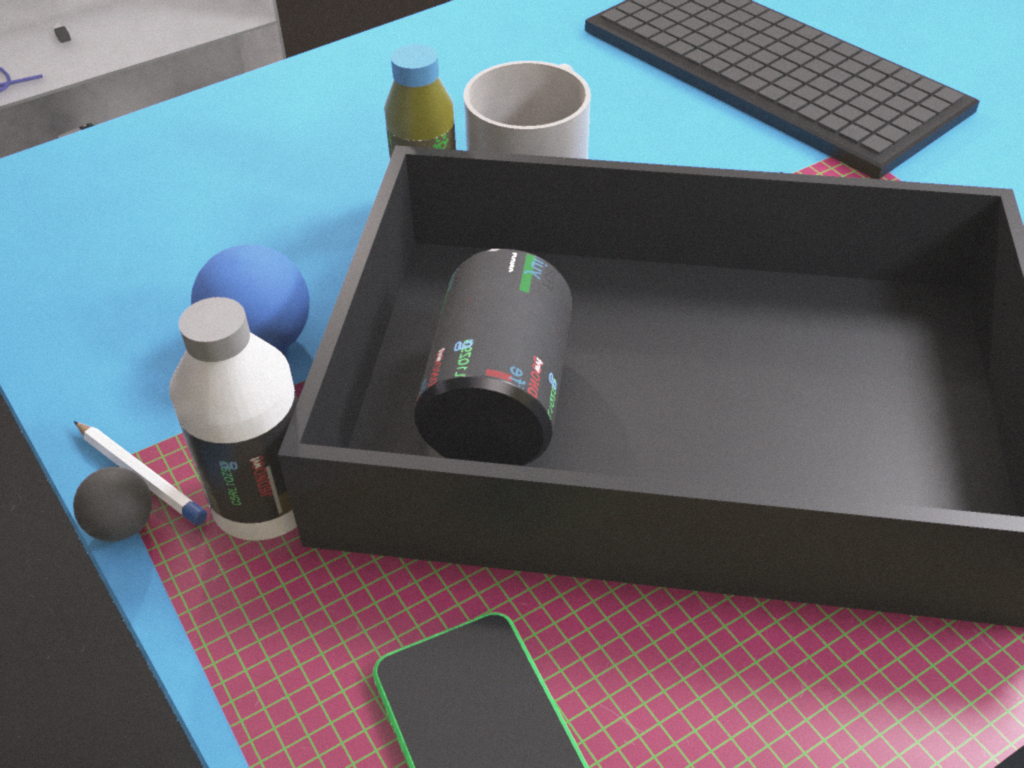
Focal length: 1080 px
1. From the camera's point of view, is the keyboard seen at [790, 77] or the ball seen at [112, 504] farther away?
the keyboard
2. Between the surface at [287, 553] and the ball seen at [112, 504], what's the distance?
approx. 91 millimetres
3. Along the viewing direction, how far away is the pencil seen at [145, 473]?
approx. 590 millimetres
